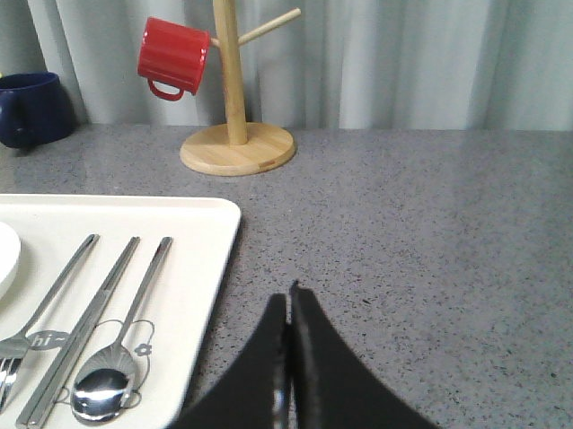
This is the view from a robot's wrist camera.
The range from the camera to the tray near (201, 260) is 39 centimetres.
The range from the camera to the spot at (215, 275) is 37 centimetres.
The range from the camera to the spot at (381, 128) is 64 centimetres.
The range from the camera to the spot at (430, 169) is 53 centimetres.
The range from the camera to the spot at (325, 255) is 39 centimetres.
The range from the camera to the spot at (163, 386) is 28 centimetres.
